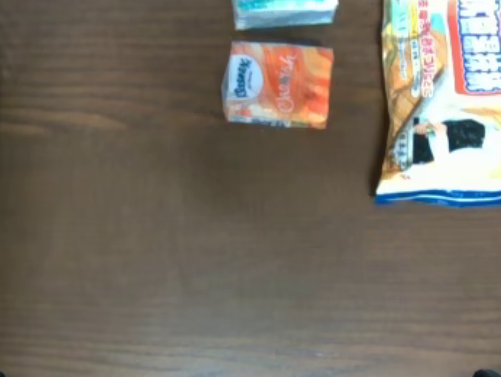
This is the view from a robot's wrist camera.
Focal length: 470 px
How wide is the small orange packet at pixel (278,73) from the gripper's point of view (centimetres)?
around 7.3 cm
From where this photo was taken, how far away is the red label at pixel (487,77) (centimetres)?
around 31.0 cm
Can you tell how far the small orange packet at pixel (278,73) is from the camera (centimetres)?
around 32.8 cm
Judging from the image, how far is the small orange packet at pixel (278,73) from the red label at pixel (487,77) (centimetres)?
around 13.8 cm
